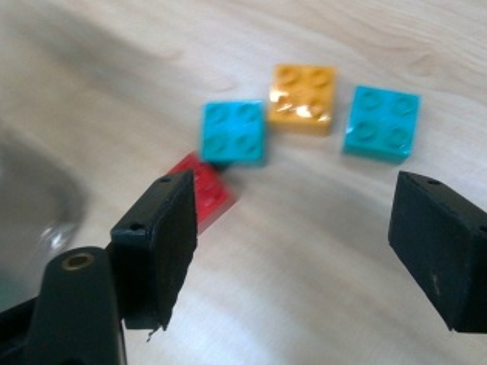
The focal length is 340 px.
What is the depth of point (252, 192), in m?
0.184
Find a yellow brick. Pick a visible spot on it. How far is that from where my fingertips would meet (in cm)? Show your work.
Where the fingertips would meet: at (287, 198), depth ≈ 11.2 cm
Yellow brick: at (300, 109), depth ≈ 17.0 cm
Forward = object depth − fingertip depth = 17.0 − 11.2 = 5.8 cm
Right of the fingertips ≈ 1.1 cm
Down from the fingertips ≈ -4.2 cm
Total distance = √(forward² + right² + down²) = √(5.8² + 1.1² + (-4.2)²) = 7.2 cm
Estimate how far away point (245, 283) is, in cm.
17.5
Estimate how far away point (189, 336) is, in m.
0.174
